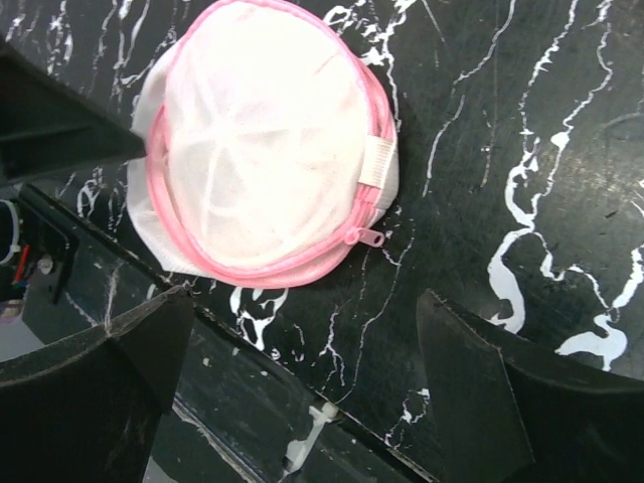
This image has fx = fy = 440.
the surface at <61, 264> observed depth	40 centimetres
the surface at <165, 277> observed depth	33 centimetres
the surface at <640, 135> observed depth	18 centimetres
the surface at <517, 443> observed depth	7 centimetres
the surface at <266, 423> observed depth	28 centimetres
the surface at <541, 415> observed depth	7 centimetres
